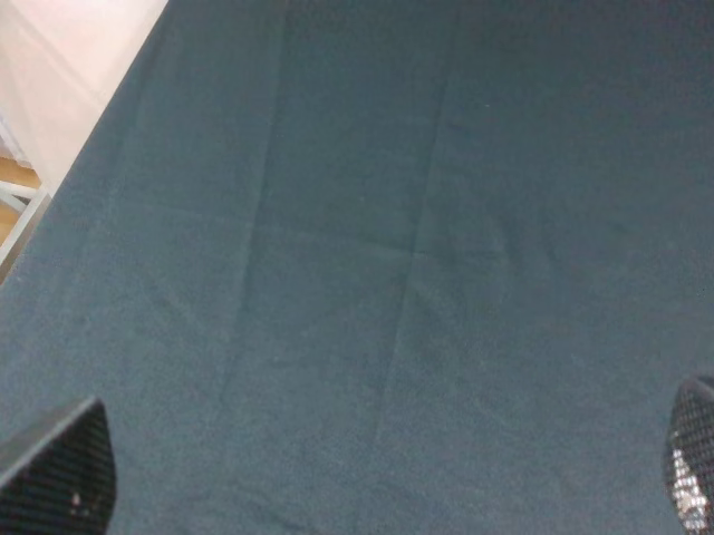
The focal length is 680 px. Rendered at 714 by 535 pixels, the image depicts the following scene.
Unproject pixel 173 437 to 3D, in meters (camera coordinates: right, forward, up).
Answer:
(-0.092, 0.344, -0.088)

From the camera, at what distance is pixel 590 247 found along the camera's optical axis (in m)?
0.42

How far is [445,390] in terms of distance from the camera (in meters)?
0.36

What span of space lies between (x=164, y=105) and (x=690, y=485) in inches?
16.81

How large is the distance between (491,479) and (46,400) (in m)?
0.23

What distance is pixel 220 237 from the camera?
40.9 cm

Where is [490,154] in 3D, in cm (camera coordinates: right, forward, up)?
(9.0, 45.4, 7.3)

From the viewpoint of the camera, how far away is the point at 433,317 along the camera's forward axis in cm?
38.6

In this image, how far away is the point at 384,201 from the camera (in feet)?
1.41

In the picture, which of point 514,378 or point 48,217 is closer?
point 514,378

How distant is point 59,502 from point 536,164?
0.40 meters

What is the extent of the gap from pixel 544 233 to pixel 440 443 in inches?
5.96

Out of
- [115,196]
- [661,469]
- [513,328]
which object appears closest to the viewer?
[661,469]

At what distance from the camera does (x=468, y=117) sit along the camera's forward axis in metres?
0.47

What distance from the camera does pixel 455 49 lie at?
509mm

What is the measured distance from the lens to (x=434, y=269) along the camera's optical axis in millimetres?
403

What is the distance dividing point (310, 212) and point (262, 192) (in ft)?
0.11

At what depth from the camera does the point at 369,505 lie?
330 mm

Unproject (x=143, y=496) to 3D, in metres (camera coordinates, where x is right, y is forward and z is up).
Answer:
(-0.102, 0.329, -0.112)

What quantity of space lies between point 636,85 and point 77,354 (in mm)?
414

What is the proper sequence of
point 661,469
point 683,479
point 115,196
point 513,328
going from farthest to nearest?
1. point 115,196
2. point 513,328
3. point 661,469
4. point 683,479

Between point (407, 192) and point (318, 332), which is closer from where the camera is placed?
point (318, 332)

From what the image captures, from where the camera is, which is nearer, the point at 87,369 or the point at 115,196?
the point at 87,369
